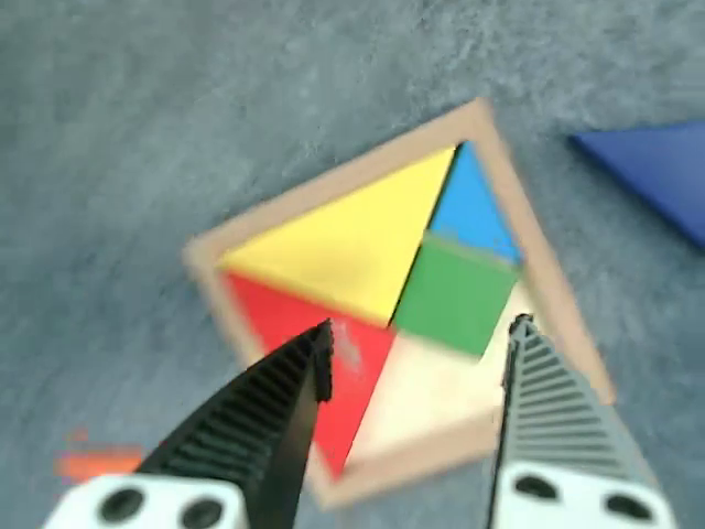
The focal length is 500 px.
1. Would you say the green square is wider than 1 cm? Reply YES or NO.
YES
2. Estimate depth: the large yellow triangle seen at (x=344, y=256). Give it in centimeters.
17.8
